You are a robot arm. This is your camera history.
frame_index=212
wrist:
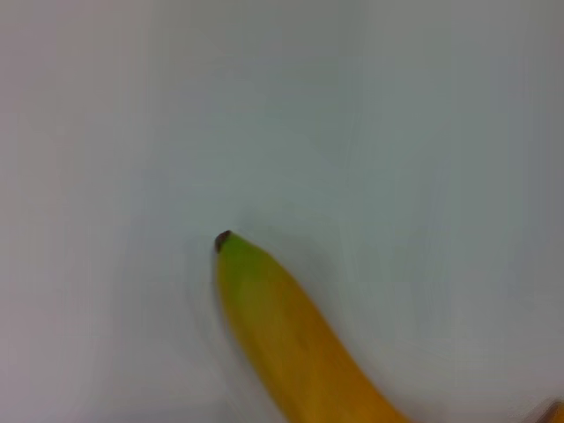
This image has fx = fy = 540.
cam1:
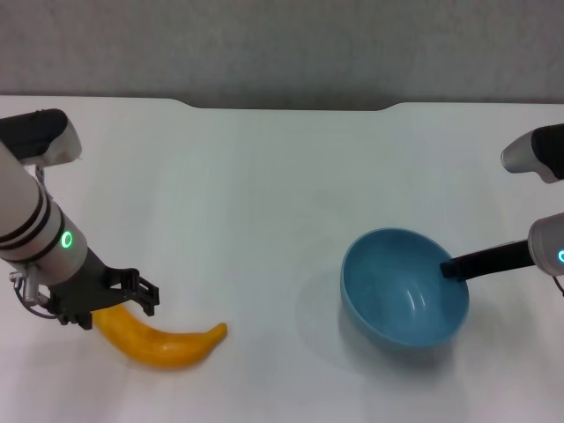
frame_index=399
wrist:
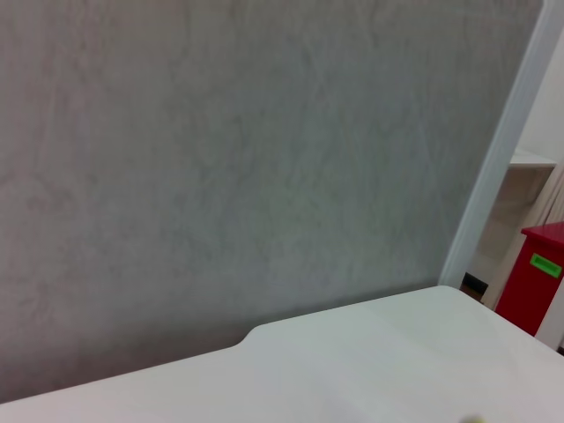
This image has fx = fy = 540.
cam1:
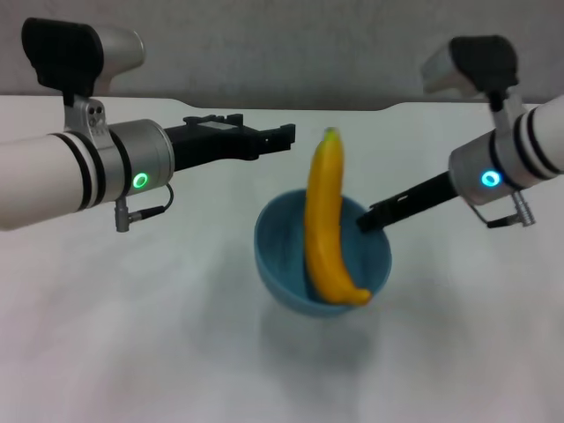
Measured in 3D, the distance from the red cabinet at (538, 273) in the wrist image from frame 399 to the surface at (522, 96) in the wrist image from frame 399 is 101 cm.
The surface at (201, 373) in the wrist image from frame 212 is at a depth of 24 cm.
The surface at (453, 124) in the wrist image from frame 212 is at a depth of 28 cm.
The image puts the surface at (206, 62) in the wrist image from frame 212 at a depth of 27 cm.
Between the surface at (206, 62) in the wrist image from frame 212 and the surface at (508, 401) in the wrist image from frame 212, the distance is 22 cm.
